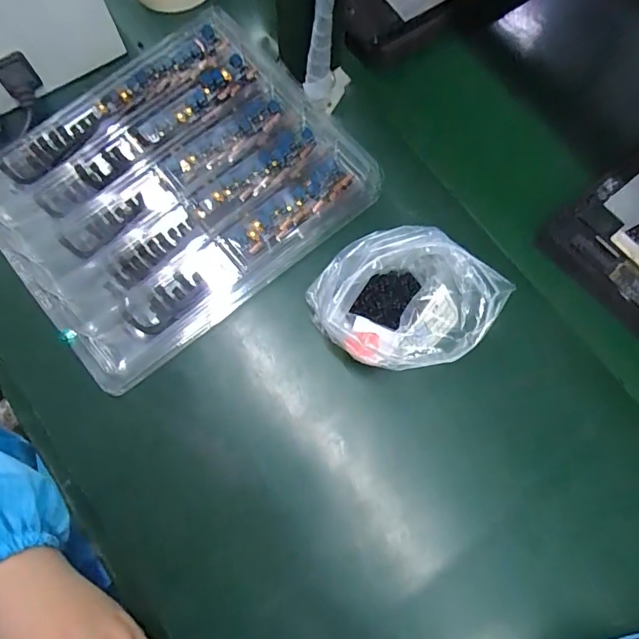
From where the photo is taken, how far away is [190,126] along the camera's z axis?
39.3cm

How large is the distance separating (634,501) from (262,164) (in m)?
0.380

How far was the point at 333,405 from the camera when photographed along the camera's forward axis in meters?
0.342

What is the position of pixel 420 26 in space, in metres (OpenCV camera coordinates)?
(0.090, -0.262, 0.440)

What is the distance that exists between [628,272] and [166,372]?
36.5cm

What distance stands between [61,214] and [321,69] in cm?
24.5

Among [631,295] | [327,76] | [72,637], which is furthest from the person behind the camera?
[327,76]

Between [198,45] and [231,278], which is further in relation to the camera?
[198,45]

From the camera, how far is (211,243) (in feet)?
1.187

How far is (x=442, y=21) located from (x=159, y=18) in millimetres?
277

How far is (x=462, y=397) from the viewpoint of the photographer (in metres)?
0.341

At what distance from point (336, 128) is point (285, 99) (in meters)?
0.050

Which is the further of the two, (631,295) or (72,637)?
(631,295)

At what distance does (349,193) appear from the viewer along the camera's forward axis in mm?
384

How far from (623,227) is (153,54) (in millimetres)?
417

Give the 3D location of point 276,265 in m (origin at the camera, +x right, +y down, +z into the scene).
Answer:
(-0.036, -0.042, 0.367)

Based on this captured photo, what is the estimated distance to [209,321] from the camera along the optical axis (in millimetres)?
357

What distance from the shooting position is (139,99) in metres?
0.398

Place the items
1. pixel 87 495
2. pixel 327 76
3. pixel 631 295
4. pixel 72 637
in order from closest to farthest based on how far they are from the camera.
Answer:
1. pixel 72 637
2. pixel 87 495
3. pixel 631 295
4. pixel 327 76

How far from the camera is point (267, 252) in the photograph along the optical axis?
366 mm

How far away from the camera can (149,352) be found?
1.123ft

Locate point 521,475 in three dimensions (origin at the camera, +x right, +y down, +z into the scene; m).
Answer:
(0.145, 0.115, 0.319)

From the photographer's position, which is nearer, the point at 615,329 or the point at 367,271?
the point at 367,271
